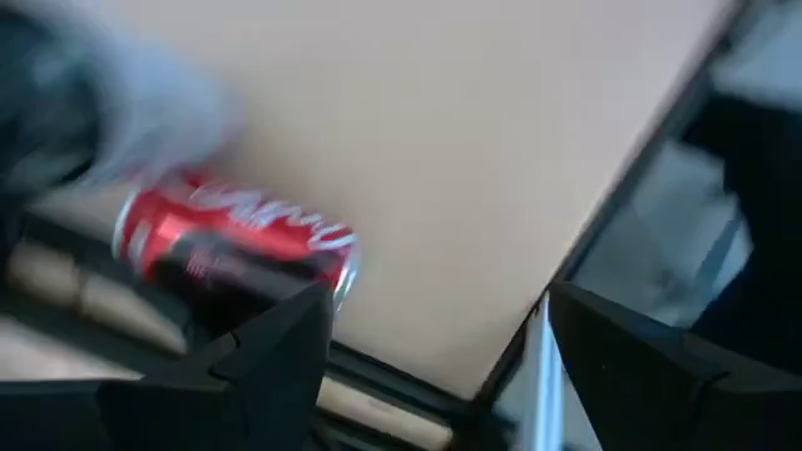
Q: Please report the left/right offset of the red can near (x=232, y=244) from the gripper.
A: 104 millimeters to the left or so.
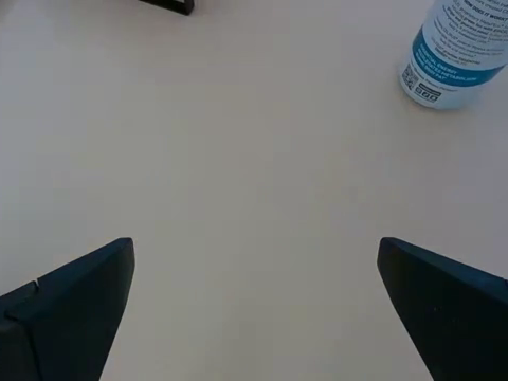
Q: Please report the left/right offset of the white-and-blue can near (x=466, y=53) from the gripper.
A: 126 millimeters to the right or so.
